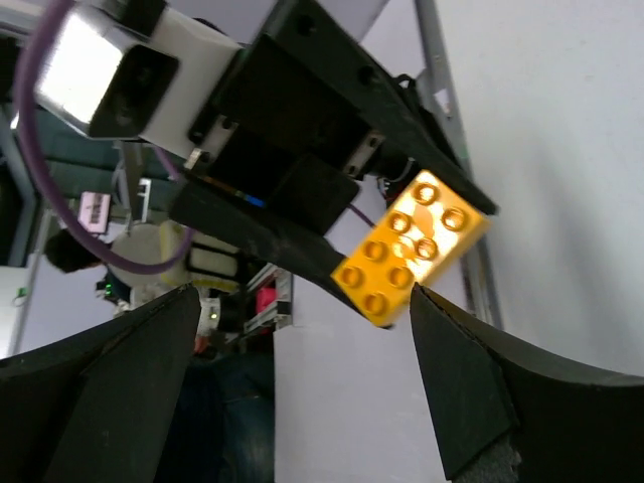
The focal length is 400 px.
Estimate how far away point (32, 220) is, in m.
4.276
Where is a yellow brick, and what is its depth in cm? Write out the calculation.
Pixel: (430, 226)
Opposite edges: (358, 307), (458, 195)
Apparent size = sqrt((458 - 358)**2 + (307 - 195)**2) = 150 px
Physical size ~ 6.3 cm
Depth = focal length * physical size / apparent size = 400 * 6.3 / 150 = 16.8 cm
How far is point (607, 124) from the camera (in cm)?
30.3
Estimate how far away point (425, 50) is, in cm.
52.9
